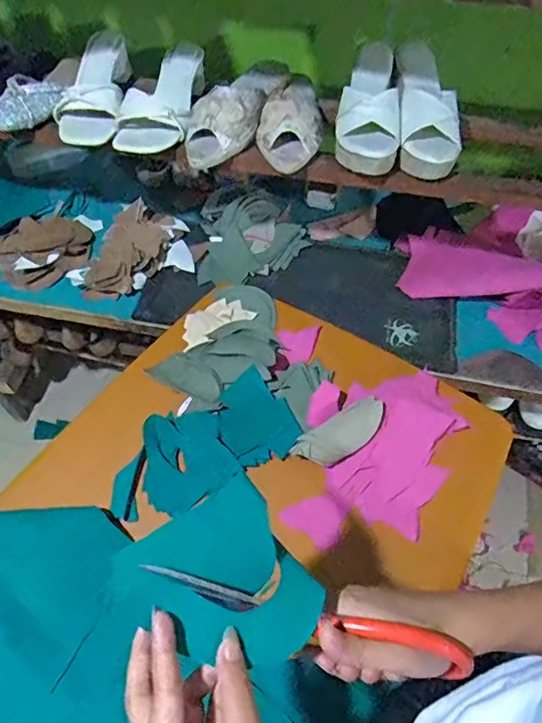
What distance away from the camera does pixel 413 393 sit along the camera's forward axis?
2.180 ft

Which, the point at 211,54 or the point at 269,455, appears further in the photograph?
the point at 211,54

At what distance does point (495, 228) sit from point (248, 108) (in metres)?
0.556

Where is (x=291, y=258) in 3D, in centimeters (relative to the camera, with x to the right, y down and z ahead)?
(3.9, -20.1, 99.7)

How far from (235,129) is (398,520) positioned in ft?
1.845

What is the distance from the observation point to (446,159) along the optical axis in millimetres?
687

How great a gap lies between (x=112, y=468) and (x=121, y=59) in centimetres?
65.7

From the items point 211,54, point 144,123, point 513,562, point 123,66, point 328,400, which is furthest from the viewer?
point 513,562

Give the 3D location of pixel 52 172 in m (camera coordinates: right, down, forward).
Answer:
(-0.475, -0.411, 1.117)

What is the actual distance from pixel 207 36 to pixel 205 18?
0.030m

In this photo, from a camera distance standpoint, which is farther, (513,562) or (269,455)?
(513,562)

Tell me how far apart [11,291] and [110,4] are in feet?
1.858

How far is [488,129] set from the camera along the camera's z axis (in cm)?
84.4

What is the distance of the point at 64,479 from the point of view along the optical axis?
75.4cm

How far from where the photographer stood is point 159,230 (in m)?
0.968

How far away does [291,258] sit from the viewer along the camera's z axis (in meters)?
1.011

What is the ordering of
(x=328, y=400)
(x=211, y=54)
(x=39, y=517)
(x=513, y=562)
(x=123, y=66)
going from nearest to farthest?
(x=39, y=517) → (x=328, y=400) → (x=123, y=66) → (x=211, y=54) → (x=513, y=562)

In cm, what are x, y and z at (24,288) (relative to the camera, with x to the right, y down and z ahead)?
(-46.6, -13.8, 97.0)

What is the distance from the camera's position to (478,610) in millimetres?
334

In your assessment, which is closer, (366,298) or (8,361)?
(366,298)

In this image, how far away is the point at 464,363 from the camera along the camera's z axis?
85.3 centimetres

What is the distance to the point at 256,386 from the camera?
0.669 m

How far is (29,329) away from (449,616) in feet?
3.528
